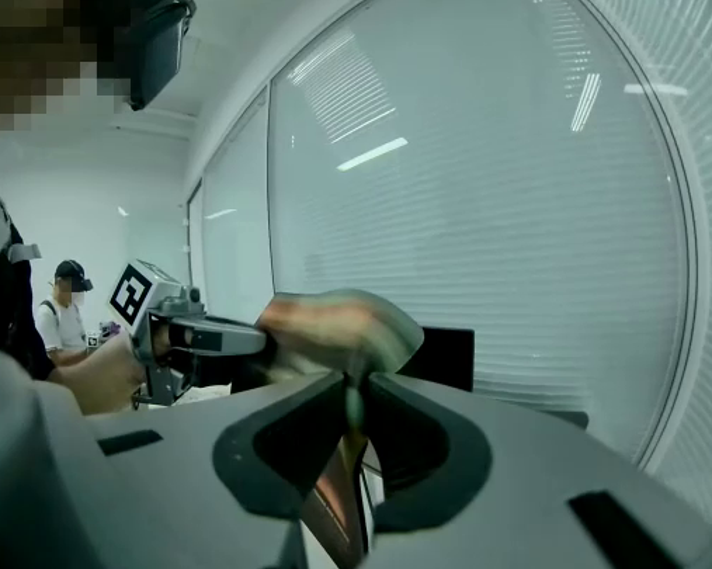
| the spot at pixel 351,101 vs the spot at pixel 502,170 nearer | The spot at pixel 502,170. |
| the spot at pixel 280,249 vs the spot at pixel 426,173 nearer | The spot at pixel 426,173. |
| the spot at pixel 420,160 vs the spot at pixel 378,284 nearer | The spot at pixel 420,160. |
| est. distance the spot at pixel 420,160 to the spot at pixel 281,233 | 0.60 m. |
| estimated depth of the spot at pixel 281,233 | 0.82 m. |
| d(the spot at pixel 280,249, the spot at pixel 426,173) | 0.63 m. |
